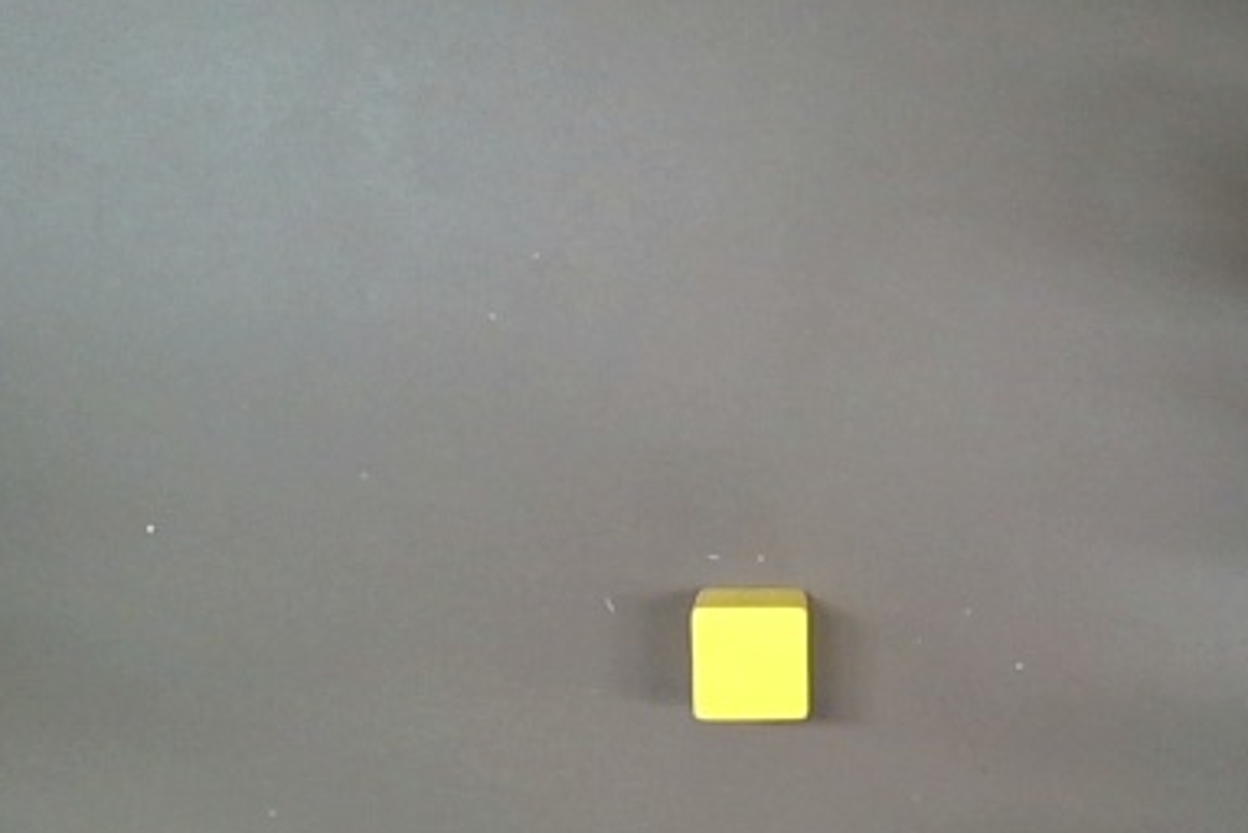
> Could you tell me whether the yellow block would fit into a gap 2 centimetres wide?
Nope
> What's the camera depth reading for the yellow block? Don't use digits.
Fifty-four centimetres
